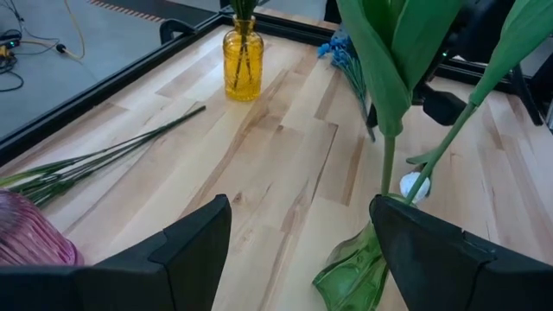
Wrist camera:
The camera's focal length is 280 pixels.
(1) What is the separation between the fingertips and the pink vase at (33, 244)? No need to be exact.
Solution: Approx. 223mm
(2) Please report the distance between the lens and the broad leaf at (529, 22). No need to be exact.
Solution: Approx. 128mm
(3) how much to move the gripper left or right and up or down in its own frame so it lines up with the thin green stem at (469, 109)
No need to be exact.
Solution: Right: 97mm, then up: 28mm
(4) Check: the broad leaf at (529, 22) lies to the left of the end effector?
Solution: No
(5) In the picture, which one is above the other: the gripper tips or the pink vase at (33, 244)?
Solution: The gripper tips
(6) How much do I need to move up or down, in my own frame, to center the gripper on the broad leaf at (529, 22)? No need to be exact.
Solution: Up: 71mm
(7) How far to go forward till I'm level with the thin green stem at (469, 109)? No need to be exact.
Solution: Approx. 59mm
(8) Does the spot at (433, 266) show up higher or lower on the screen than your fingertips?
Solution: Lower
